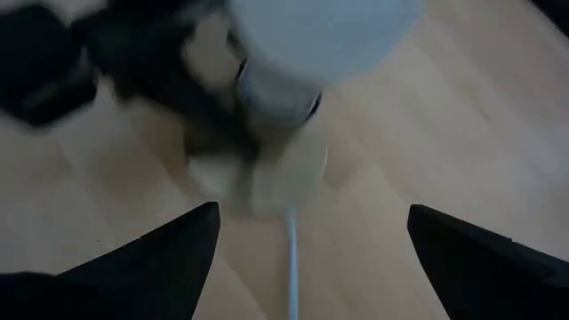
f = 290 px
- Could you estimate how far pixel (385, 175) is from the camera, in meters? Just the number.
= 0.227
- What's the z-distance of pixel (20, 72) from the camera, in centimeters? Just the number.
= 10.4
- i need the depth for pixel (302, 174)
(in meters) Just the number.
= 0.207
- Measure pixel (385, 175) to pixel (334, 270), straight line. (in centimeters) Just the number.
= 8.3
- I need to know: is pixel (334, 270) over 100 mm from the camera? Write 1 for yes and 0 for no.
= 1
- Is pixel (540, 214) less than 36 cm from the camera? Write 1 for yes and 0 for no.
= 1
